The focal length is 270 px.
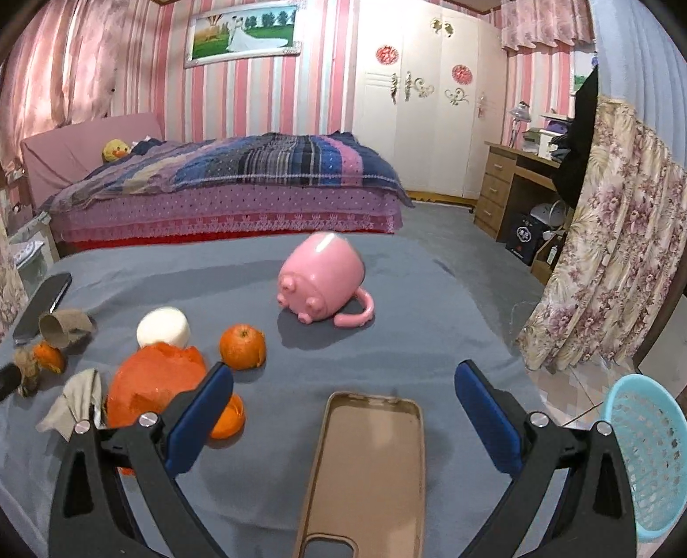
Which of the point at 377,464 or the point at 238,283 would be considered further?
the point at 238,283

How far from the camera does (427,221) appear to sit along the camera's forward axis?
206.0cm

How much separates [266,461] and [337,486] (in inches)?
2.02

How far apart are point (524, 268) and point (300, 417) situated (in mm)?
1842

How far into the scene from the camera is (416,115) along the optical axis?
2114 millimetres

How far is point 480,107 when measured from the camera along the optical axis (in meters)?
2.059

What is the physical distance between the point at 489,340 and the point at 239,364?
9.84 inches

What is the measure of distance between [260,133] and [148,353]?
9.962ft

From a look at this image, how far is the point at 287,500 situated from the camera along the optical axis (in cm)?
12.7

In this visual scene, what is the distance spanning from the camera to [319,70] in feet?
7.469

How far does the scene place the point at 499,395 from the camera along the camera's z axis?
0.252ft

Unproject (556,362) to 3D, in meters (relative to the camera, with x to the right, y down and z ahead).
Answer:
(0.805, 0.311, 0.756)

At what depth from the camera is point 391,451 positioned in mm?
161

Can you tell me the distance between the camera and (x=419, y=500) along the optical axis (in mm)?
128

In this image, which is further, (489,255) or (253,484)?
(489,255)

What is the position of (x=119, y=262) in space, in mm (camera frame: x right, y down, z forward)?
(-364, -29, 331)

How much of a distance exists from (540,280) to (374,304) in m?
1.650

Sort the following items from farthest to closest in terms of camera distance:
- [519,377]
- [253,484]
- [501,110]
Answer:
[501,110] → [519,377] → [253,484]

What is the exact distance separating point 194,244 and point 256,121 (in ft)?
9.188

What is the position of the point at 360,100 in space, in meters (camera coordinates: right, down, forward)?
(0.149, -1.563, 2.013)

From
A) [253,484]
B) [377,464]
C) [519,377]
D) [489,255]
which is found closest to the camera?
[253,484]

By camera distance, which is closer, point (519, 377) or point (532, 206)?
point (519, 377)

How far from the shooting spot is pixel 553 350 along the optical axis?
734 millimetres
